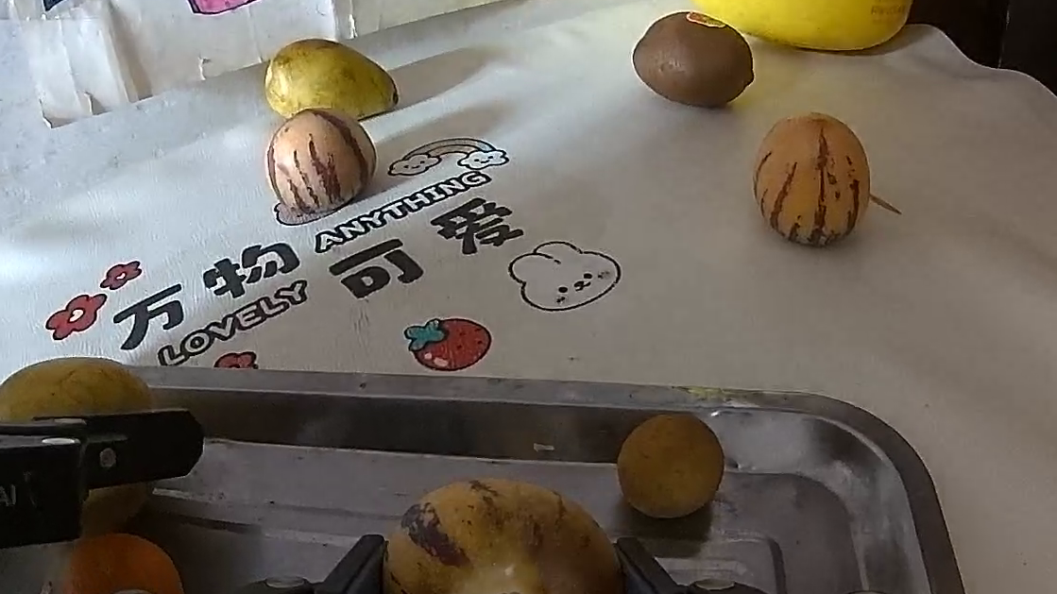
Which way, right or left, should the view swing so the shot moves off the small round yellow fruit seen at (670,465) and onto the orange seen at (125,571)?
Answer:
Left.
Using only one horizontal arrow key, which one, left or right, walks a crosshair from the orange seen at (125,571) onto the small round yellow fruit seen at (670,465)?
Answer:
Right.
